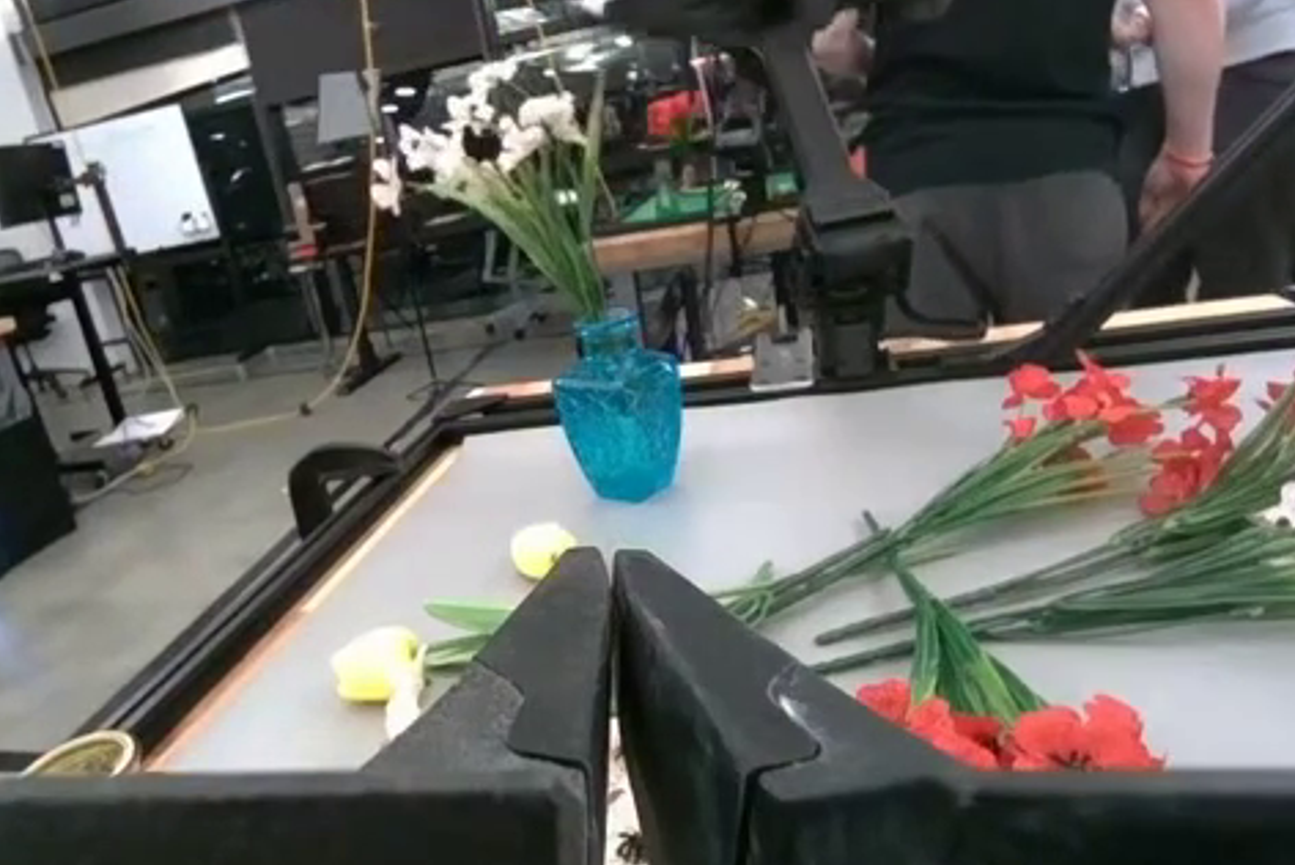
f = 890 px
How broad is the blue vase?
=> 8.7 cm
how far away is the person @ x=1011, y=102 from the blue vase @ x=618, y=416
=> 78.1 cm
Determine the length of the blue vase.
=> 13.3 cm
